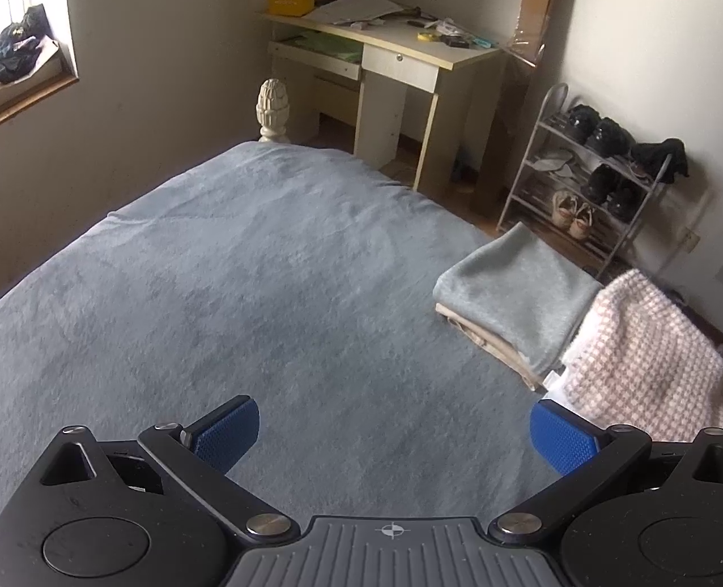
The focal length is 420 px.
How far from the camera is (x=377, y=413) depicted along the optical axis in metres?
0.54

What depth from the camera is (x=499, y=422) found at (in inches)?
21.11

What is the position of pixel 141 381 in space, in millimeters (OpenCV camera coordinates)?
(-312, 121, 535)

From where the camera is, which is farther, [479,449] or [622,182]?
[622,182]

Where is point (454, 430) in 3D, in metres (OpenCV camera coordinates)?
(0.120, 0.179, 0.527)

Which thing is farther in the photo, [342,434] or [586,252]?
[586,252]

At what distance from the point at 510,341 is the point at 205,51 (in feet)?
4.42

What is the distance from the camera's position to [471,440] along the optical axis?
51.9cm

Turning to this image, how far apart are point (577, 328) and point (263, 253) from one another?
19.96 inches

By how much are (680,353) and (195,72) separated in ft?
5.04

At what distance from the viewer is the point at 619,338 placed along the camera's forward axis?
17.09 inches

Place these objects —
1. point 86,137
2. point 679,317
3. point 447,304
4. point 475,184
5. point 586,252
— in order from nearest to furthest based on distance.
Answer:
point 679,317 → point 447,304 → point 86,137 → point 586,252 → point 475,184

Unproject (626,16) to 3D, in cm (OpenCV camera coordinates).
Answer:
(80.4, -88.6, 92.1)

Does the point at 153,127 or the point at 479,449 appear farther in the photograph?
the point at 153,127

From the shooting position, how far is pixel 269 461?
1.586ft

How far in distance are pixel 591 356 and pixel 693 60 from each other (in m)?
1.17

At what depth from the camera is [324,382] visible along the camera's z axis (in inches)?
22.11

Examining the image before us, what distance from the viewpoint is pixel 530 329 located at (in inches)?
21.68

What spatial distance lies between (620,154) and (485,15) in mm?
668

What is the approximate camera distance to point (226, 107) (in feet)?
4.74

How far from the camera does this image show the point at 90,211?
1.25m

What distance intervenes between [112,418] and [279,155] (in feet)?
2.10

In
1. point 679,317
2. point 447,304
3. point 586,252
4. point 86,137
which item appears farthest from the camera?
point 586,252
